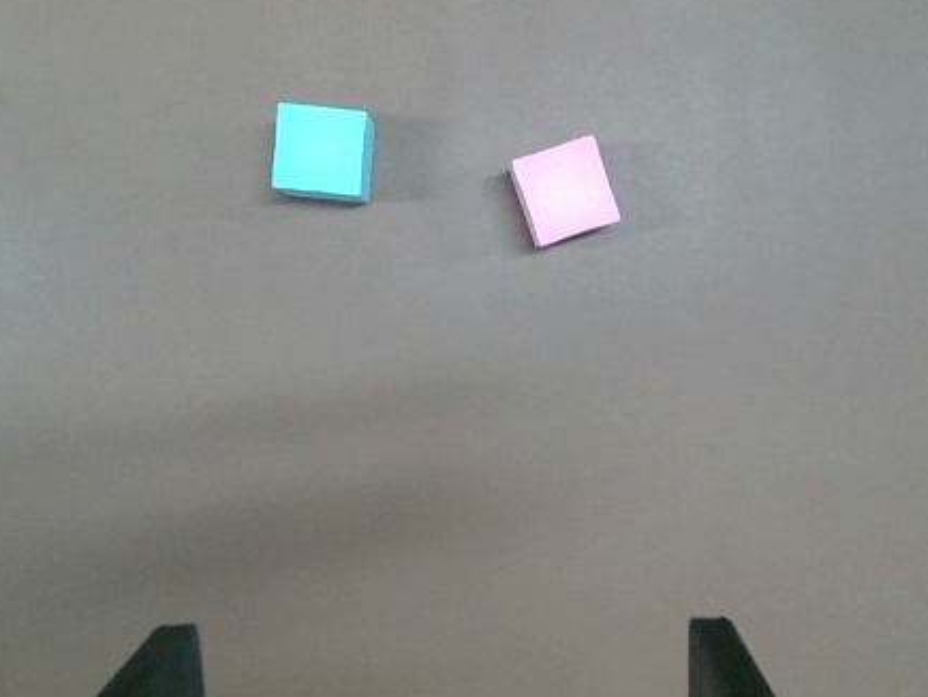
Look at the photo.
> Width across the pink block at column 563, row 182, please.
62 mm
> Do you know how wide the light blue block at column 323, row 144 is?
67 mm
